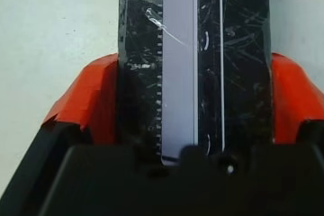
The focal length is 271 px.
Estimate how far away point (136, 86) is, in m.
0.109
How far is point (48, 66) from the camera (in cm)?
13.7
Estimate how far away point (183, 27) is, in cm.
10.9
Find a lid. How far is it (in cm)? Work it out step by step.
Pixel: (194, 22)
Endpoints: (118, 30), (268, 25)
Apparent span = sqrt((268 - 118)^2 + (30 - 25)^2) = 150 px
True span ≈ 6.1 cm
Depth = focal length * true span / apparent span = 271 * 6.1 / 150 = 11.0 cm
